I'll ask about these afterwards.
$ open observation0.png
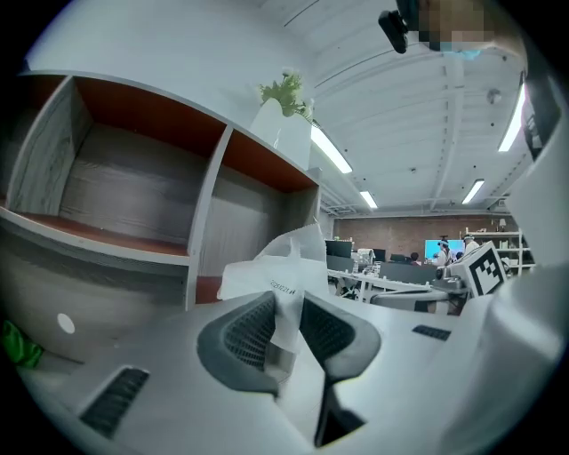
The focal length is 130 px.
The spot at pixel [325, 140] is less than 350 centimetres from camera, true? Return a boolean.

True

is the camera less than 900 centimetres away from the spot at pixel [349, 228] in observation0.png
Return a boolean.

True

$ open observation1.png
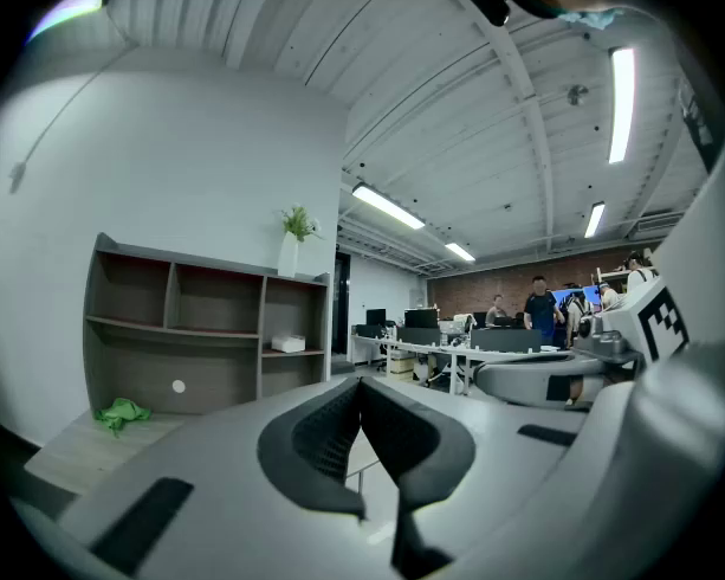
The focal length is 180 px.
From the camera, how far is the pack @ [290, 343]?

60 centimetres.

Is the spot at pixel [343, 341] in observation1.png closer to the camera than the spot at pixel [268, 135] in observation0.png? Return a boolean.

False

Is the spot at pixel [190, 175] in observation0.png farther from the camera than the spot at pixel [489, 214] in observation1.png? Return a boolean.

False

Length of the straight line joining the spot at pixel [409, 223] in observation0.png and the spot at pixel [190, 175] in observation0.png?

525 centimetres.

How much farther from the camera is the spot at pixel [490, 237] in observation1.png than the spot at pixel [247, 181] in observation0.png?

293 centimetres.

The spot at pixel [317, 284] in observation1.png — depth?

70 centimetres.

